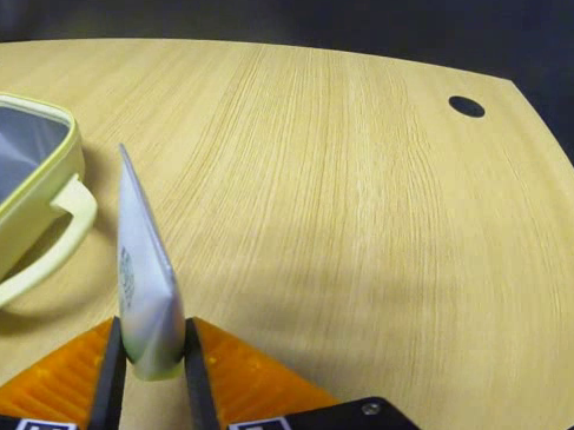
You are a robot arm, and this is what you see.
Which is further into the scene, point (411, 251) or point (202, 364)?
Point (411, 251).
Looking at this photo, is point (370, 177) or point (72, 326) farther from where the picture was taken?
Point (370, 177).
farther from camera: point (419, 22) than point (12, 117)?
Yes.
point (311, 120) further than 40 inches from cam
No.
